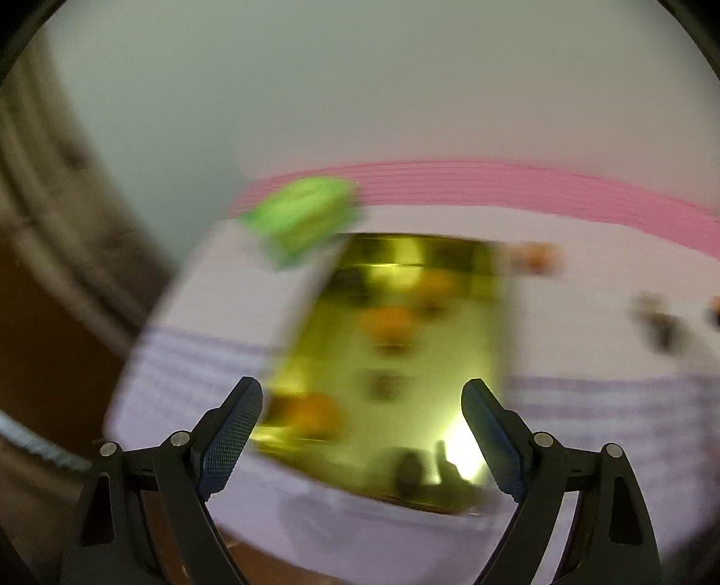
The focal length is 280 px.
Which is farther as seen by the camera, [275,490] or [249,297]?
[249,297]

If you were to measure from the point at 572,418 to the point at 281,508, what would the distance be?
0.848 ft

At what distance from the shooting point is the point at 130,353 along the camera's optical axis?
0.83 m

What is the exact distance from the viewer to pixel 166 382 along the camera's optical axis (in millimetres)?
281

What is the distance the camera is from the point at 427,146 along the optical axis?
449 mm

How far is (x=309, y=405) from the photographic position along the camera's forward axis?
8.09 inches

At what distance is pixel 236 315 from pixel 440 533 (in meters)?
0.31

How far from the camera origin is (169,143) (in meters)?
0.52

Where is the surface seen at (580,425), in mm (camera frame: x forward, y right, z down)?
(165, 188, 111)

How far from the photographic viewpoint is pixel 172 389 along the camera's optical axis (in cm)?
27.2

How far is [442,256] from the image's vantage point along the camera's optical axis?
0.941ft

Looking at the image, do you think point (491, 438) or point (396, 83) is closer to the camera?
point (491, 438)

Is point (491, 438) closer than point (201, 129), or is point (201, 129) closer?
point (491, 438)

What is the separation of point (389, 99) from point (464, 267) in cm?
32.3

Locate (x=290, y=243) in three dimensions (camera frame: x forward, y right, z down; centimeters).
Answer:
(34.4, -8.7, -6.2)

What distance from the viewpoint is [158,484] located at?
0.148ft

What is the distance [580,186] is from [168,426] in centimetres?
70.4
